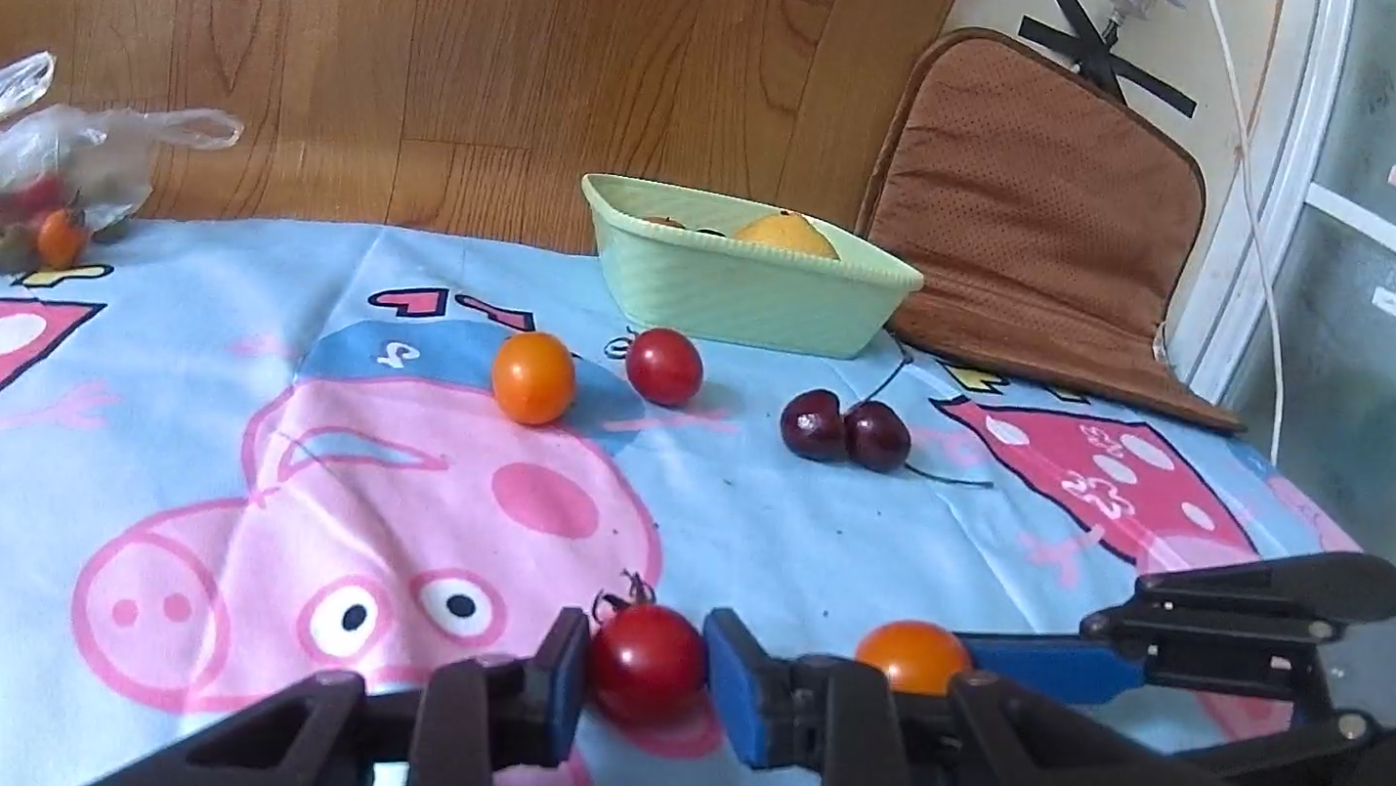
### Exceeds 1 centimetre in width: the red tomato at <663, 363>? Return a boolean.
True

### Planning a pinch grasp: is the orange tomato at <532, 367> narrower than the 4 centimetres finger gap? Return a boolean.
True

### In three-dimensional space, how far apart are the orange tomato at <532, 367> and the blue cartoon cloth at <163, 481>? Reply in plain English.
That's roughly 12 centimetres.

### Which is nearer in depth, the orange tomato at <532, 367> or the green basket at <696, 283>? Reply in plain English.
I'd say the orange tomato.

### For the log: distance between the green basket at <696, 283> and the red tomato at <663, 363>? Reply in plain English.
They're about 8 centimetres apart.

